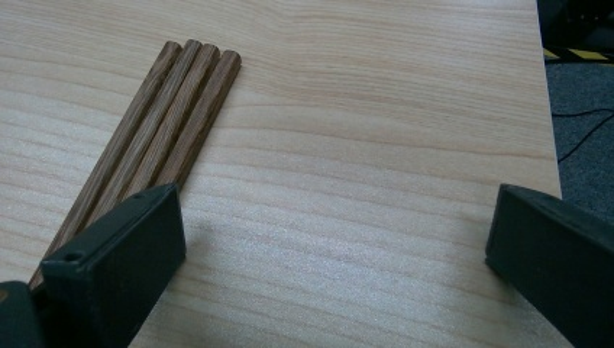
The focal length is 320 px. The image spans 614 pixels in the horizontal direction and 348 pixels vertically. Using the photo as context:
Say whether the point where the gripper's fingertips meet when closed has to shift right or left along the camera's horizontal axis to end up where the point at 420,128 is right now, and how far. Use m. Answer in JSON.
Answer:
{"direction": "right", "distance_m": 0.034}

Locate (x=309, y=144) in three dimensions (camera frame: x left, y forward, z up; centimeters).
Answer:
(-0.1, 11.4, 1.1)

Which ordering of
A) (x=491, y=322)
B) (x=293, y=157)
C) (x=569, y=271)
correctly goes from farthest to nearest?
(x=293, y=157) > (x=491, y=322) > (x=569, y=271)

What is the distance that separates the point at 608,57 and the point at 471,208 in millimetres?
1223

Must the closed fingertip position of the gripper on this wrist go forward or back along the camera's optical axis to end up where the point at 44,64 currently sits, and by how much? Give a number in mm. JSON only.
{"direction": "forward", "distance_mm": 21}

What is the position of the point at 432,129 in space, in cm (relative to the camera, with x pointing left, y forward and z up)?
(-4.7, 11.6, 1.6)

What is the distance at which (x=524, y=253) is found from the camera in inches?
2.87

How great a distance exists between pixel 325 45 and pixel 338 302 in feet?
0.338

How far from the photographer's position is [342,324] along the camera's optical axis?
0.288 ft

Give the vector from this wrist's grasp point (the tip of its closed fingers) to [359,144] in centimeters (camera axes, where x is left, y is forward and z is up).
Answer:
(-1.1, 0.1, 1.7)

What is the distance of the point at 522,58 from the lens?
0.433ft

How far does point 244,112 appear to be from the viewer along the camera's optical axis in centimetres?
12.0

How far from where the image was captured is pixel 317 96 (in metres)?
0.124

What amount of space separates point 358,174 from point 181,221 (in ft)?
0.191

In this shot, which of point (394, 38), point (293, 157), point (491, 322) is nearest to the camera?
point (491, 322)

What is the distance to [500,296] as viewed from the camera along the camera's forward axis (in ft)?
0.296

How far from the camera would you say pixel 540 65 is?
0.426ft

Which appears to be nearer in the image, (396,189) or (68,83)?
(396,189)

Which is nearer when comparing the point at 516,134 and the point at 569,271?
the point at 569,271

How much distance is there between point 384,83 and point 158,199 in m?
0.095

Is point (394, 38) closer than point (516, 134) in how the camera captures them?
No

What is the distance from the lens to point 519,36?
0.452 feet

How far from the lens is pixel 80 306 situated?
0.171 feet

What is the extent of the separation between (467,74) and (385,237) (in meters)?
0.079

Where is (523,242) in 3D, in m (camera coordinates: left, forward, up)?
(-0.051, 0.073, -0.016)

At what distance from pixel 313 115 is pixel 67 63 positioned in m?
0.109

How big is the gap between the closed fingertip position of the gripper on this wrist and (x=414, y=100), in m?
0.049
